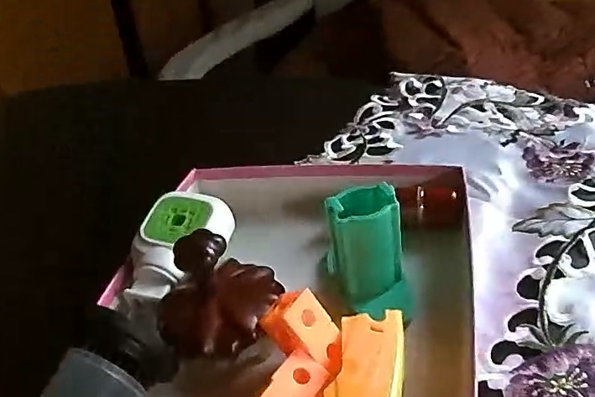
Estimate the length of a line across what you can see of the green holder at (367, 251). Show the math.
Actual size ≈ 4.0 cm
Edges: (326, 260), (403, 249)
Size in the image = √((403 − 326)² + (260 − 249)²) = 78 px
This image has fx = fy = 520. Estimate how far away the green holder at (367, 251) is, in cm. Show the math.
Distance from the camera = focal length × actual size / size in the image = 520 × 4.0 / 78 = 26.7 cm
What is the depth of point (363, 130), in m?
0.422
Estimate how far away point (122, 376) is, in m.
0.202
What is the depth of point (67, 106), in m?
0.599
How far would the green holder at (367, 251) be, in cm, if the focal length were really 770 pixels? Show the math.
Distance from the camera = focal length × actual size / size in the image = 770 × 4.0 / 78 = 39.5 cm
